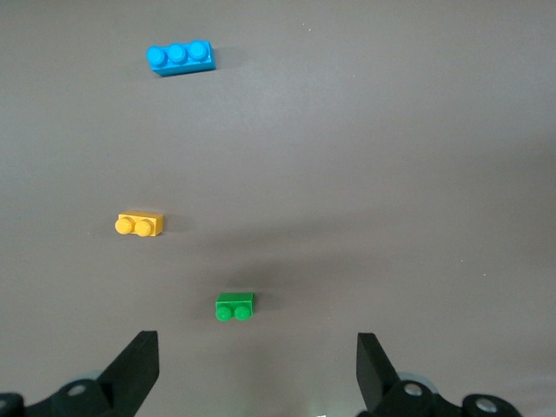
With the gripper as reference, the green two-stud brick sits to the left.
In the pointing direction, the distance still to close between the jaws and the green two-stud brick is 0.412 m.
